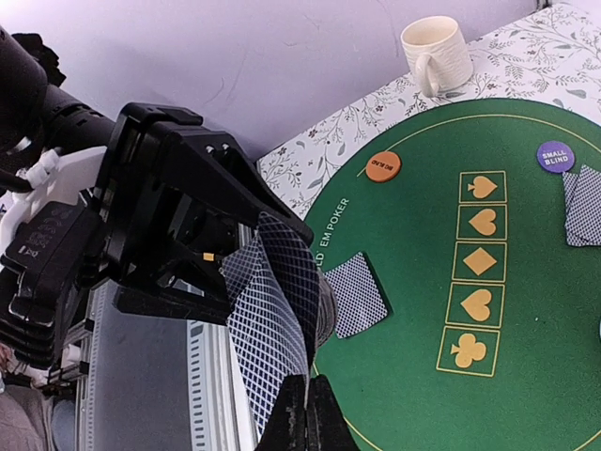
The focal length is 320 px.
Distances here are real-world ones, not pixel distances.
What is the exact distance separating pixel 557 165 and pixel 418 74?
216mm

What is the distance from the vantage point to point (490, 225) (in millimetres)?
298

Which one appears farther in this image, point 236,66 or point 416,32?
point 236,66

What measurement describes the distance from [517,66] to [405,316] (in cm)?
40.7

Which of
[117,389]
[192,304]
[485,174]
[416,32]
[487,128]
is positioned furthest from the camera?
[117,389]

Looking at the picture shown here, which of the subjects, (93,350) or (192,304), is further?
(93,350)

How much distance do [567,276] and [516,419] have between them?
5.48 inches

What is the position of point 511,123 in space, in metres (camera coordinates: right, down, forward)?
(0.267, -0.128, 0.335)

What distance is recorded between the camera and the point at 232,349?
0.40 metres

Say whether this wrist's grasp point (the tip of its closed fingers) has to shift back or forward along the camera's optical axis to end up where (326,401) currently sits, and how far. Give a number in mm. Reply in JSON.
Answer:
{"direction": "back", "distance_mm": 19}

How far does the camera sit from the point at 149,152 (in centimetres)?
12.1

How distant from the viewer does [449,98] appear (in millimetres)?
412

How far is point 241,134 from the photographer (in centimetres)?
61.9

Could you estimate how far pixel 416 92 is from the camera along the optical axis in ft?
1.49

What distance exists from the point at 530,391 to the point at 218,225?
452mm

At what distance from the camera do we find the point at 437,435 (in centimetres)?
22.7

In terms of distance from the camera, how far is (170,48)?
0.46m

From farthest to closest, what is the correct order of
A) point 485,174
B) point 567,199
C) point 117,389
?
point 117,389
point 485,174
point 567,199

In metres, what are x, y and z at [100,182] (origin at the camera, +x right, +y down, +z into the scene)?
(-0.092, -0.019, 0.126)

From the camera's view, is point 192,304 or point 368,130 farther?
point 368,130

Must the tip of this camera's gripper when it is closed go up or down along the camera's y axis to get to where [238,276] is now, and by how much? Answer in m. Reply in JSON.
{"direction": "up", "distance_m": 0.025}

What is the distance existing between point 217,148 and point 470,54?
494 mm

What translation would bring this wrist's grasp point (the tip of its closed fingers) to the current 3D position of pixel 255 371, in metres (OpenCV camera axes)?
(-0.020, 0.007, 0.026)

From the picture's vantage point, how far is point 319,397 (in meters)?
0.08

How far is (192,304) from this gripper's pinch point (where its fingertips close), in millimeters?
83

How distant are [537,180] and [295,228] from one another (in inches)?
11.89

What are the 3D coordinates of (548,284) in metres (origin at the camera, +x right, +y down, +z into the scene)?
(0.232, 0.057, 0.236)
